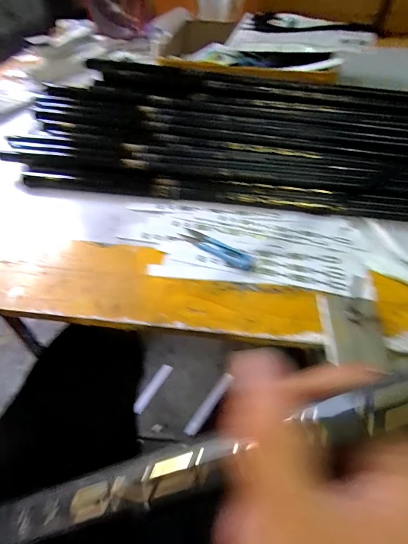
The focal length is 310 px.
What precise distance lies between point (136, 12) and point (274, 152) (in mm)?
897

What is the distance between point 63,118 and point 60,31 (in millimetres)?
691

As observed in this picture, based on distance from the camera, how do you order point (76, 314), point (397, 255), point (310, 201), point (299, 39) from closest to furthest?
point (76, 314) → point (397, 255) → point (310, 201) → point (299, 39)

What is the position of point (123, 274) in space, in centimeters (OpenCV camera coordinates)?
(-9.1, 0.3, 35.9)

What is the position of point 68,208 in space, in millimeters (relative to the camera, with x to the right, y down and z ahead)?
(-192, -90, 445)

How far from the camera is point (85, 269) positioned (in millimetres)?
365

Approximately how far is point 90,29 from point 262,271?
1.085m

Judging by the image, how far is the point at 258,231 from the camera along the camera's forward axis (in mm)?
413

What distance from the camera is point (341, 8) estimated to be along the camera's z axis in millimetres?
1036

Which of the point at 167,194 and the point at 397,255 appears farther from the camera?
the point at 167,194

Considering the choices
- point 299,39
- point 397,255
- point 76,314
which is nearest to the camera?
point 76,314

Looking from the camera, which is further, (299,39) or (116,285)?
(299,39)

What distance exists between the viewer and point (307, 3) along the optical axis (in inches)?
40.34

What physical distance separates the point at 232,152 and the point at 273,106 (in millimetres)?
140

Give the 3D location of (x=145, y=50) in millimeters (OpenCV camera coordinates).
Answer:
(-176, -667, 947)

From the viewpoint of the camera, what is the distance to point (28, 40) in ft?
3.089

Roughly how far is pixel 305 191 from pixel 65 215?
1.112 feet

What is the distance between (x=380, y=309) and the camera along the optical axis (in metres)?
0.332

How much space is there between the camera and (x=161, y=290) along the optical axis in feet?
1.129

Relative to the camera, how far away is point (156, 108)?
537 millimetres

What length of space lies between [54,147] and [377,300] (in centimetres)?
50.0

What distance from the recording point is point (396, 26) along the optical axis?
39.86 inches
